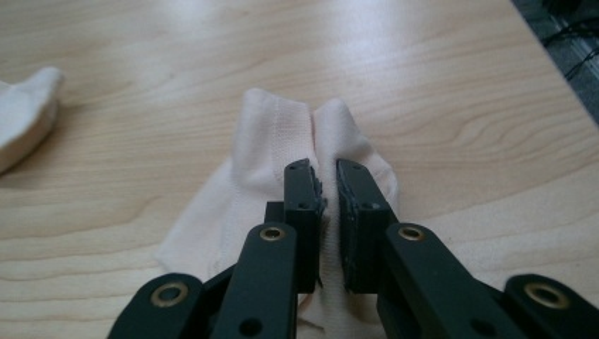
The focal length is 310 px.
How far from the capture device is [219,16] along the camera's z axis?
0.243 m

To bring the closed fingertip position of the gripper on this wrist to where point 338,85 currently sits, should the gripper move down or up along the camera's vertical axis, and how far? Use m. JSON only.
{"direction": "up", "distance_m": 0.053}

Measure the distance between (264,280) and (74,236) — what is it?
0.460 ft

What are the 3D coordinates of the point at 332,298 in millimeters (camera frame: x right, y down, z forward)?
(9, 36, 85)

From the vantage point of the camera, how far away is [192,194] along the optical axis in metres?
0.149

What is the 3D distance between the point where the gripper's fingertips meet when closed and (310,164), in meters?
0.010

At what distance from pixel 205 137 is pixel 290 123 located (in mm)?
56

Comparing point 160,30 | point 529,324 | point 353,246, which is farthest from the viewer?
point 160,30

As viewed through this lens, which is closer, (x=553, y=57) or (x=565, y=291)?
(x=565, y=291)

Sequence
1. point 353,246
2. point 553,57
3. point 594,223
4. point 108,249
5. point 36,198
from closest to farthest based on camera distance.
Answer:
point 353,246 < point 594,223 < point 108,249 < point 36,198 < point 553,57

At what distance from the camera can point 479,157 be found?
129mm

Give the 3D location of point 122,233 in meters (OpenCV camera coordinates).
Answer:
(-0.084, 0.031, 0.145)

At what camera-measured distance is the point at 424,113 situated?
5.83 inches

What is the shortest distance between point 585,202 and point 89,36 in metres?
0.357

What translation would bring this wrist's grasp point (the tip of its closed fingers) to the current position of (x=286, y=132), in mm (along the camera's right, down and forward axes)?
(-15, -23, 27)

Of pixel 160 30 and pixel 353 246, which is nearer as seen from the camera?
pixel 353 246

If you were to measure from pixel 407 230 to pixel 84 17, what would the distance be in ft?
1.193

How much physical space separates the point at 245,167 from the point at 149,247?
0.187 ft

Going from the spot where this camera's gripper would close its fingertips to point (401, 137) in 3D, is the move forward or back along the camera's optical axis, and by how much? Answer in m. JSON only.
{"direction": "forward", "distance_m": 0.031}

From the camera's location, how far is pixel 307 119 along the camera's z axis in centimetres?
14.1

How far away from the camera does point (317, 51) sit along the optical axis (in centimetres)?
19.2

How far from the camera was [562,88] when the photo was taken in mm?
140

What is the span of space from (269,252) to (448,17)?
0.622ft

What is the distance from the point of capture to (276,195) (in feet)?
0.407

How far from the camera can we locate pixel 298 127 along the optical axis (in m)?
0.139

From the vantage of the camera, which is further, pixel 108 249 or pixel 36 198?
pixel 36 198

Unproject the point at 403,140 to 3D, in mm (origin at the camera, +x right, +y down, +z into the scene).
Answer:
(48, -13, 142)
